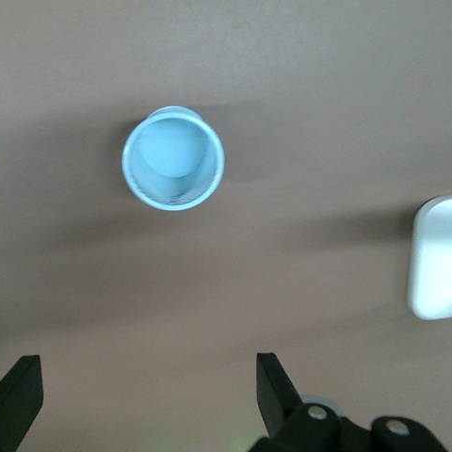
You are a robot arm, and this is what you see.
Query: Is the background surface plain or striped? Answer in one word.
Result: Plain
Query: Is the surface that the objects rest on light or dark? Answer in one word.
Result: Light
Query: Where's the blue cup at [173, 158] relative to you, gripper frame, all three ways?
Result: right: 1.4 cm, up: 10.8 cm and forward: 26.4 cm
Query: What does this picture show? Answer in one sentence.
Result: A light blue cup and a partly visible white object with rounded corners sit on a plain beige-grey surface, with black gripper fingers at the bottom edge.
